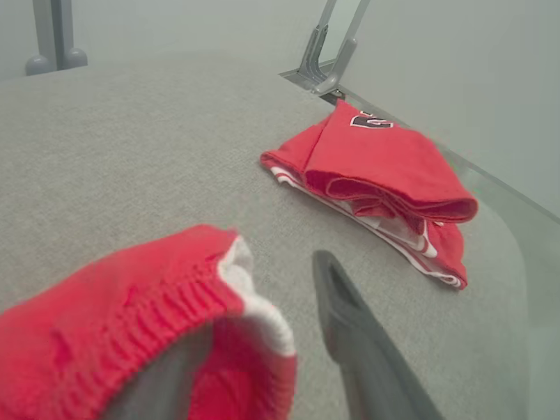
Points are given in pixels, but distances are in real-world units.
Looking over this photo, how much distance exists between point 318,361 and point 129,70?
33.0cm

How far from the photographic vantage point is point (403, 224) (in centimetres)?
26.1

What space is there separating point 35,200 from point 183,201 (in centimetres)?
8.5

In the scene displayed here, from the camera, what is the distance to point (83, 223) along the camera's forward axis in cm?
18.9

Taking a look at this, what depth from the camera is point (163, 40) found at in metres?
0.829

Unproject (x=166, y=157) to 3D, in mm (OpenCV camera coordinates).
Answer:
(-86, -39, 260)

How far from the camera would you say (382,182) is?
235mm

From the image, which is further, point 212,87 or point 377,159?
point 212,87

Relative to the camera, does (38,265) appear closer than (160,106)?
Yes

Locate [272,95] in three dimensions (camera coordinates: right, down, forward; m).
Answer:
(-0.009, -0.144, 0.442)

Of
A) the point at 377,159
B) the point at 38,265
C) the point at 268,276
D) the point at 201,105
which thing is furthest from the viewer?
the point at 201,105

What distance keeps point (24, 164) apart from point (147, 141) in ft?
0.282

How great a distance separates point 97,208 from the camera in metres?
0.200

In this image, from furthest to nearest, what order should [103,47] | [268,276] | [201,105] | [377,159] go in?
[103,47] → [201,105] → [377,159] → [268,276]

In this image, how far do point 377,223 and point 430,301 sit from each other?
73 millimetres

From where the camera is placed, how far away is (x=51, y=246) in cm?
17.0

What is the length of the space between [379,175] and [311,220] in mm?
64

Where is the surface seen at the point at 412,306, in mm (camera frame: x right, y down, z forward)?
(99, 72, 250)

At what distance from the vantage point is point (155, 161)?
0.252 meters

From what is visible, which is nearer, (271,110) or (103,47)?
(271,110)

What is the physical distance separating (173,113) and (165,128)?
29 millimetres

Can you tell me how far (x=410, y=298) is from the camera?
25.7cm

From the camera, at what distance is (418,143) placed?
0.305m
